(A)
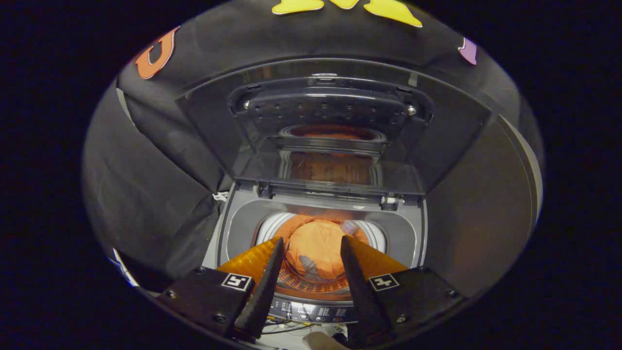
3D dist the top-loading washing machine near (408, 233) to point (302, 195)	18 centimeters
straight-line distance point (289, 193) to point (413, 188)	19 centimeters
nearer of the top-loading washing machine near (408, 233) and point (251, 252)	point (251, 252)
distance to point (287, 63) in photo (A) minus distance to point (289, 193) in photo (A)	-16 centimeters
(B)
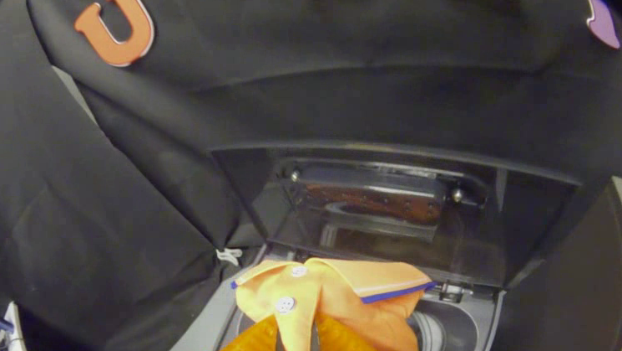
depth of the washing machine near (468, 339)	22 centimeters
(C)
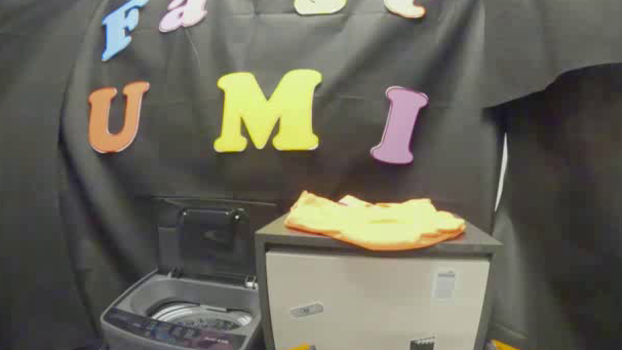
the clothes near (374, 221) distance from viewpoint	53 centimeters
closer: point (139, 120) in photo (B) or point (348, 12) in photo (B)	point (348, 12) in photo (B)
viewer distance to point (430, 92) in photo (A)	8 centimeters
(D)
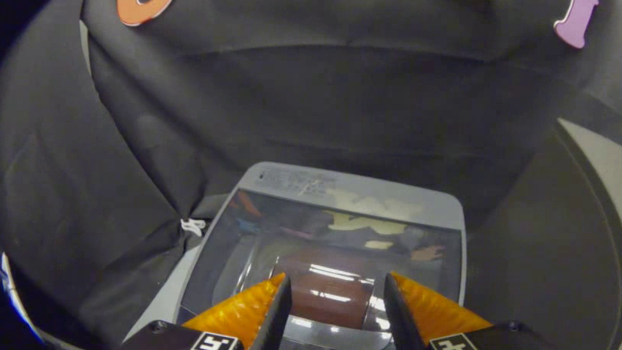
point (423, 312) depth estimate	9 centimeters
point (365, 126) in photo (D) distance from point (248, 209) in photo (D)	40 centimeters
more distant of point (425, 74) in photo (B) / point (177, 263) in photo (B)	point (177, 263) in photo (B)
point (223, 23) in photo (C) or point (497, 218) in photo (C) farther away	point (223, 23) in photo (C)
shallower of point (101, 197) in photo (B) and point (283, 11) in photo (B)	point (283, 11) in photo (B)
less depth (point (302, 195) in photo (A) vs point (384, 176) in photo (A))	point (384, 176) in photo (A)
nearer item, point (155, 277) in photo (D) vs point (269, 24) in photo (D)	point (269, 24) in photo (D)
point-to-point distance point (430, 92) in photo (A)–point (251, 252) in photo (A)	22 centimeters
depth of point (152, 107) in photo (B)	65 centimeters
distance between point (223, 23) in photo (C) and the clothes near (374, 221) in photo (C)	109 centimeters
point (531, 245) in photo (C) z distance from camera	77 centimeters
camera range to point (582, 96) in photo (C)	56 centimeters
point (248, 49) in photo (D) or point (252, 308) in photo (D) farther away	point (248, 49) in photo (D)
